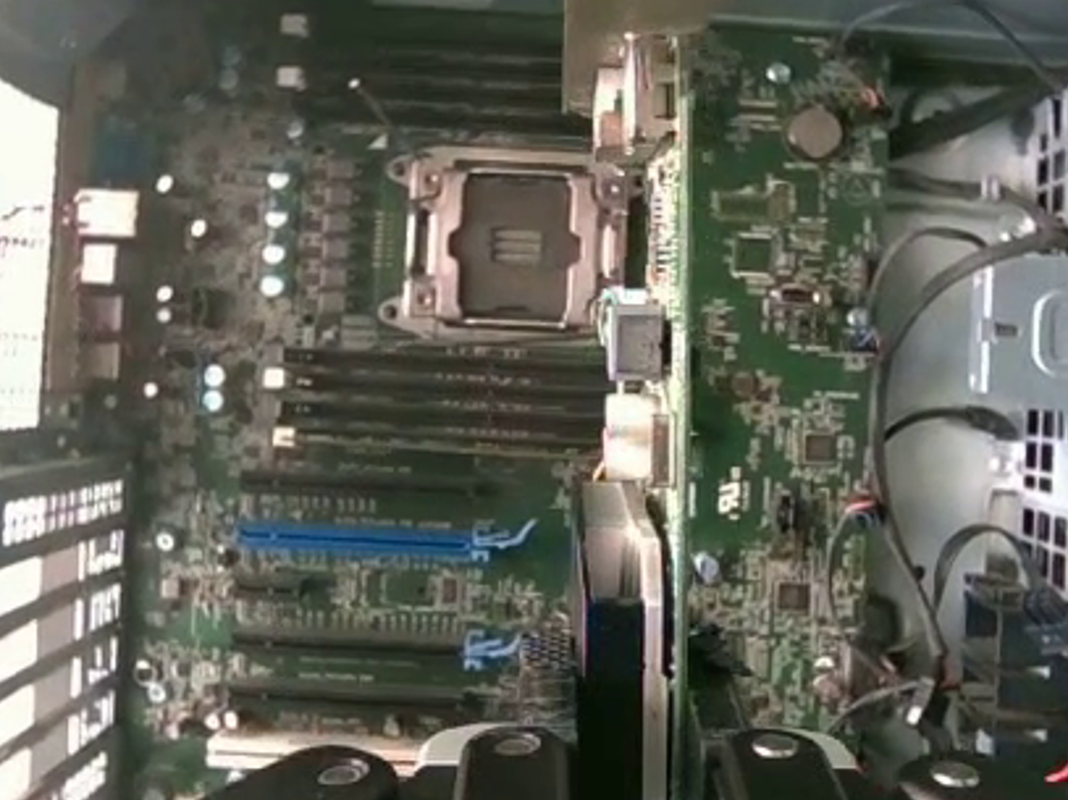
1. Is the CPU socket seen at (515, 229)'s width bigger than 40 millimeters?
yes
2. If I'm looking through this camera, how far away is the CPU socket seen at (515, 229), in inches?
15.8 inches
